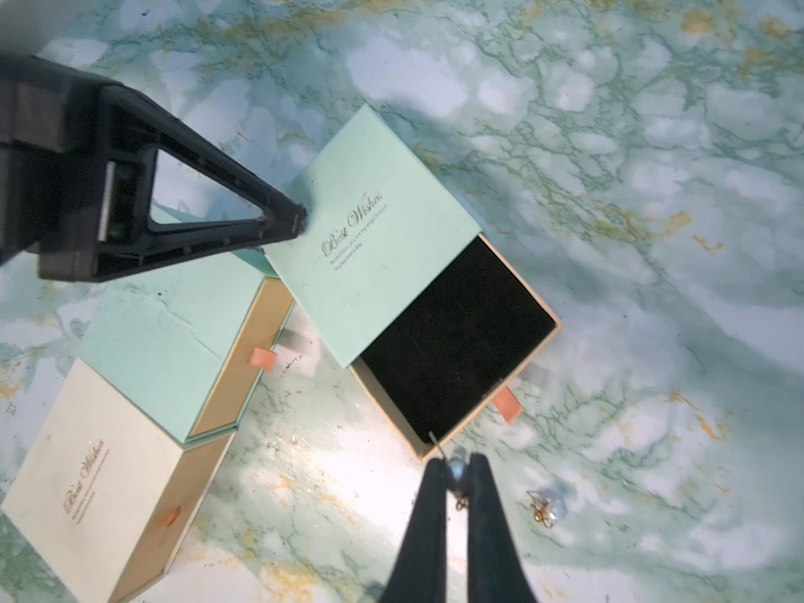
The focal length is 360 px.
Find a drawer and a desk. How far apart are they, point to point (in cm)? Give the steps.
Drawer: pixel (458, 337), depth ≈ 17.0 cm
Desk: pixel (743, 236), depth ≈ 17.4 cm
Gap in the image plane ≈ 14.4 cm
Depth gap = 17.4 - 17.0 = 0.4 cm
Distance = √(gap in the image plane² + depth gap²) = √(14.4² + 0.4²) = 14.4 cm
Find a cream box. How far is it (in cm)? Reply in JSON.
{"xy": [93, 460], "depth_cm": 19.5}
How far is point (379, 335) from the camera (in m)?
0.18
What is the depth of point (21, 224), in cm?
11.5
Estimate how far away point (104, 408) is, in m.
0.20
